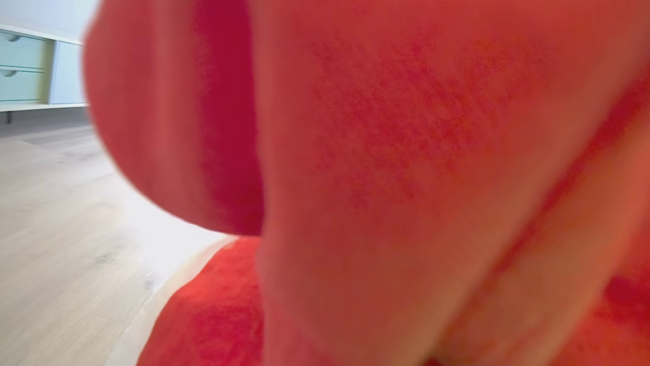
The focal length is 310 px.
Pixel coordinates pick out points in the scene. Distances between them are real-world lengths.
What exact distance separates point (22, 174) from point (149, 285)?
807 millimetres

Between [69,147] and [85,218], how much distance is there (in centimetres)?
71.4

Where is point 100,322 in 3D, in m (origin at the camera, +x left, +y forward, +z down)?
(0.524, 0.756, 0.328)

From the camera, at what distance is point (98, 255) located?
3.167 ft

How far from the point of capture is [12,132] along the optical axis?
1.545 m

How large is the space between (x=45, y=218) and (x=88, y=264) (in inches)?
11.54

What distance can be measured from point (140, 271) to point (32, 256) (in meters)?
0.271

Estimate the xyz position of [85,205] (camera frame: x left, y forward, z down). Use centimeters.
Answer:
(87.5, 118.8, 8.1)

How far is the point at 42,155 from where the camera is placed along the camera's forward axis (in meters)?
1.444

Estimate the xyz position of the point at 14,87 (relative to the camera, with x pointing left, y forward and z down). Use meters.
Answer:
(1.365, 1.406, -0.421)

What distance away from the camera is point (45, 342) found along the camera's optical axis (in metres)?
0.670

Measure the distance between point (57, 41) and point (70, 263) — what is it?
1209 mm

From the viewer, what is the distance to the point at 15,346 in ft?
2.109

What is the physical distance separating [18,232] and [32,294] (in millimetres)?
298

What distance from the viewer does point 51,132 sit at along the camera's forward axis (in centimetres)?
171.0

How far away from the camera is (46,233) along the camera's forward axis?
98.5 cm

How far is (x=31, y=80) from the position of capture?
147.2 centimetres

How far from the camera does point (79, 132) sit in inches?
71.65
